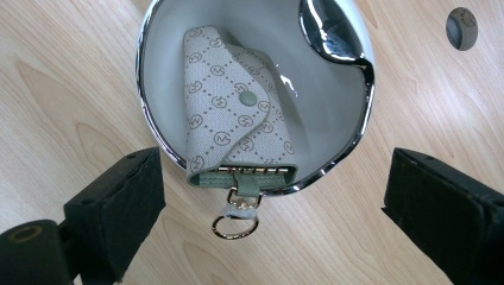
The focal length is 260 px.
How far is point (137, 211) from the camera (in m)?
0.075
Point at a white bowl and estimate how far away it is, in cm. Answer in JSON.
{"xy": [328, 78], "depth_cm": 16.3}
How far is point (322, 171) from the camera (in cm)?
14.7
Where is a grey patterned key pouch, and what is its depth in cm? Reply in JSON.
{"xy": [240, 151], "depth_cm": 13.5}
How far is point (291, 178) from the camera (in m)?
0.145
